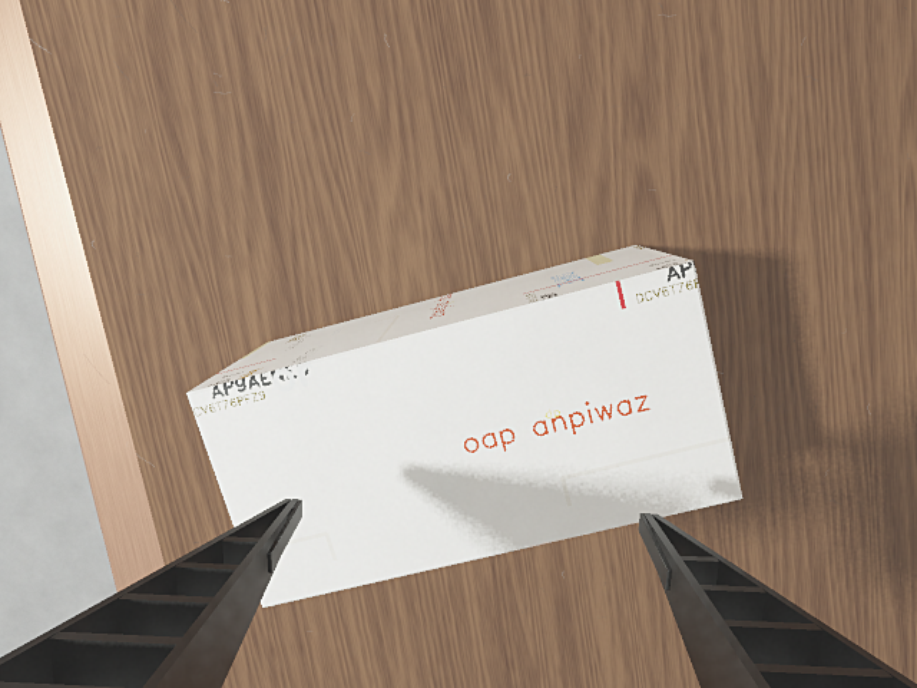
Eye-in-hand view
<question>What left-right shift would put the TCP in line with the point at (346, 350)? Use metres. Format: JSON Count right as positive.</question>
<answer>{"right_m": -0.034}</answer>
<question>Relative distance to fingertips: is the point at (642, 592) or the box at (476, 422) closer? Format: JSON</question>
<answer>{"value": "box"}</answer>
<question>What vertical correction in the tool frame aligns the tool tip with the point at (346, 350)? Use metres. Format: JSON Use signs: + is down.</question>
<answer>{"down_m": -0.029}</answer>
